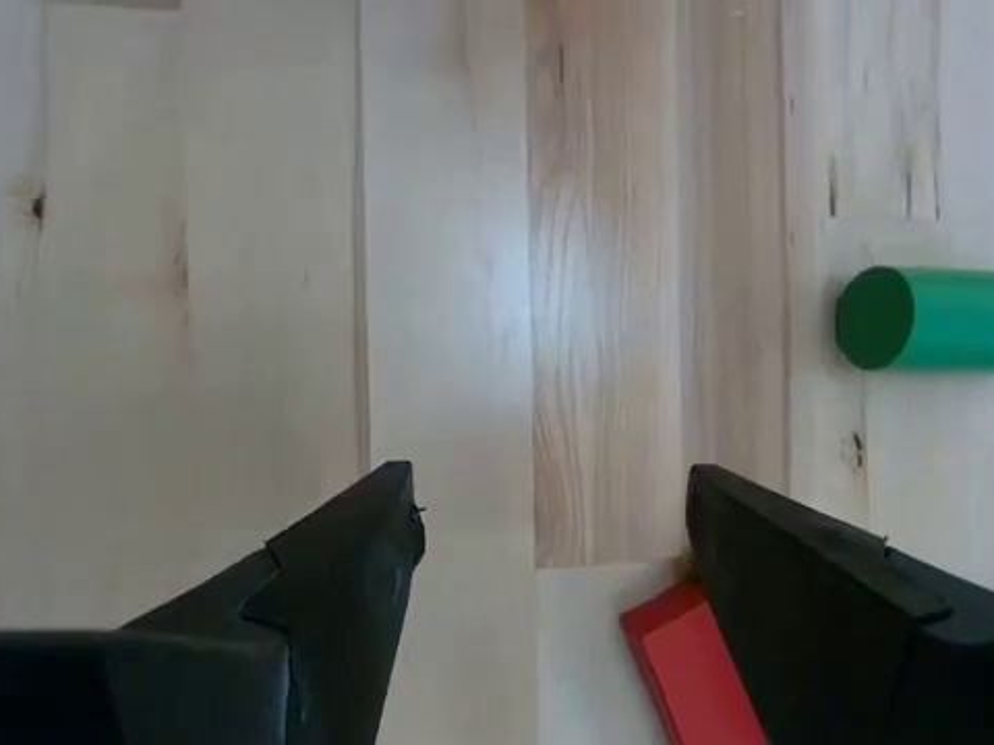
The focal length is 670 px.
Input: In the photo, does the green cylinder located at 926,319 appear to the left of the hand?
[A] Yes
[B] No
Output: [B]
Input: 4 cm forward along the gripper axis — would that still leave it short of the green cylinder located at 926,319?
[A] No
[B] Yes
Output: [B]
